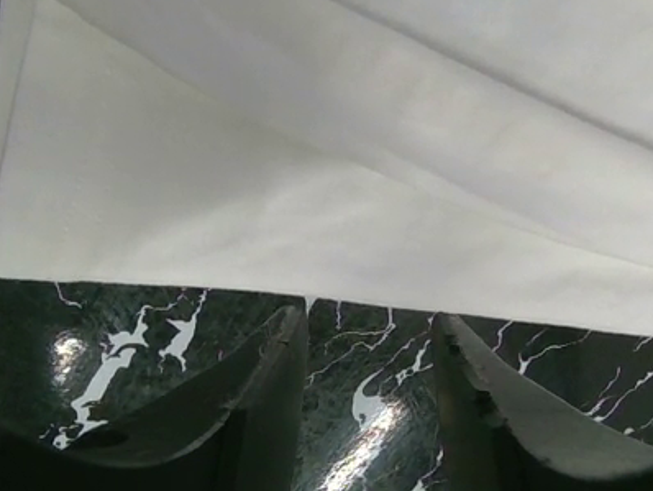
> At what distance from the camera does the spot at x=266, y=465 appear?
0.100 m
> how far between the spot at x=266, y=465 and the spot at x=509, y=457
0.043 m
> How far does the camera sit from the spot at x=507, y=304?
0.221 m
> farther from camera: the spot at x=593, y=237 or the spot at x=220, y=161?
The spot at x=593, y=237
